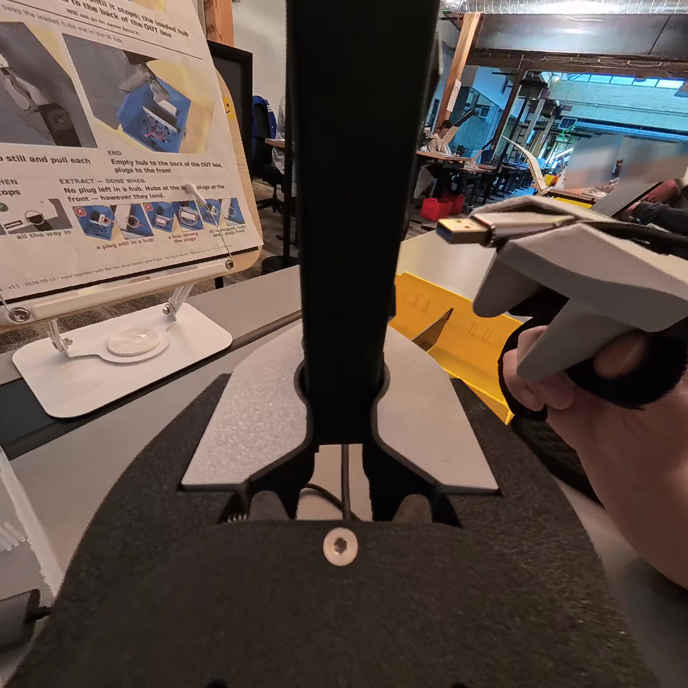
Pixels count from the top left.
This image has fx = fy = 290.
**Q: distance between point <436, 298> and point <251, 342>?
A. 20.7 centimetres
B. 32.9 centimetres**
B.

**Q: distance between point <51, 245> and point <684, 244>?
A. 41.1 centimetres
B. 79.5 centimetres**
A.

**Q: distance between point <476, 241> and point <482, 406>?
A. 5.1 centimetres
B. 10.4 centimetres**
A.

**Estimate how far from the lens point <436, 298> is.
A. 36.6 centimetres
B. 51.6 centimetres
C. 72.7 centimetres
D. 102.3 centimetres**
B.

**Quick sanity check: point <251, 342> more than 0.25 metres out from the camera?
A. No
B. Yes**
B.

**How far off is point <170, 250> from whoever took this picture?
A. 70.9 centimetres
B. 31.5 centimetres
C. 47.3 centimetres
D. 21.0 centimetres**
B.

